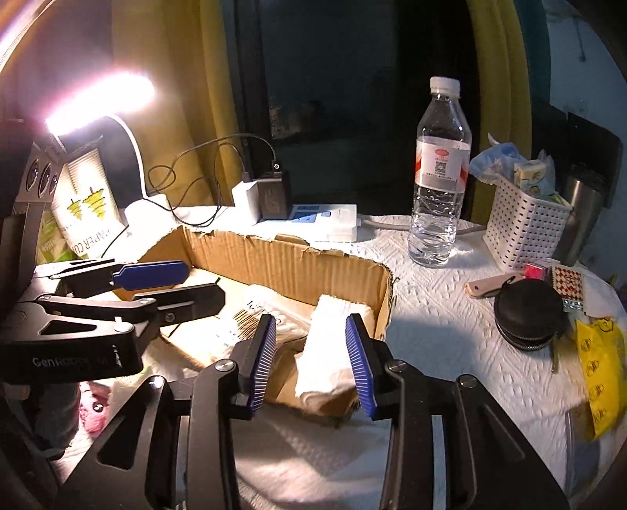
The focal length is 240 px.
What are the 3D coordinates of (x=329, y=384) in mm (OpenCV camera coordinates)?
(10, 72, 122)

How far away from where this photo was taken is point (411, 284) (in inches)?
10.33

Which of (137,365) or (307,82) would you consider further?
(307,82)

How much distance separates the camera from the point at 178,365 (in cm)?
19.6

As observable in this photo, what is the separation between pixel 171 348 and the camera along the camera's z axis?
0.211 m

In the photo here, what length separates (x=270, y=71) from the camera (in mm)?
546

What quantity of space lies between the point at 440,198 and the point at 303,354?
20.7 centimetres

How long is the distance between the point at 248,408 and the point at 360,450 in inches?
5.02

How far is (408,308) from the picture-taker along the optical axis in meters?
0.235

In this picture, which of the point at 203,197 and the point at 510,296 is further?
the point at 203,197

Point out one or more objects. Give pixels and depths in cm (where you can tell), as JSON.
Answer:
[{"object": "water bottle", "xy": [438, 176]}, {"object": "swab bag", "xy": [254, 317]}, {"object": "black round case", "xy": [530, 314]}, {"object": "yellow packet", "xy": [600, 368]}, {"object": "white basket", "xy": [525, 223]}, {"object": "folded white paper towel", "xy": [332, 353], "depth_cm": 15.4}]

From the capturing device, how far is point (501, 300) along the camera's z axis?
0.620 feet

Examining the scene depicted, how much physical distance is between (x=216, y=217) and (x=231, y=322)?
0.929 ft

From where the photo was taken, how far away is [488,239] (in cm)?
30.0

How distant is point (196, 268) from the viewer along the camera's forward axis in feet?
0.999

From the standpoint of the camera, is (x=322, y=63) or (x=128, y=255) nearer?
(x=128, y=255)

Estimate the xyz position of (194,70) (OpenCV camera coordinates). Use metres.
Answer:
(-0.259, -0.414, 0.371)

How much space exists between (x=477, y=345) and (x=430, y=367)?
6.0 centimetres
